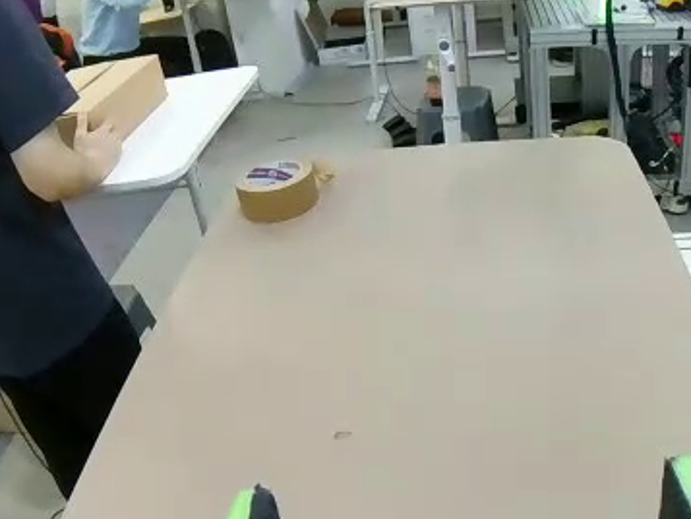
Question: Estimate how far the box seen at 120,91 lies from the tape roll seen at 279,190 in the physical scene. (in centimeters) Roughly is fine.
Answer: Approximately 63 cm.

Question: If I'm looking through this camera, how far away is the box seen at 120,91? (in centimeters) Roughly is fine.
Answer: Approximately 129 cm.

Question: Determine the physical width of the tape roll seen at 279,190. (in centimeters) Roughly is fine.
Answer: 11 cm or so.

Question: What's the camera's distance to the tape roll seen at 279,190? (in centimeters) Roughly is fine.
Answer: That's 90 cm.

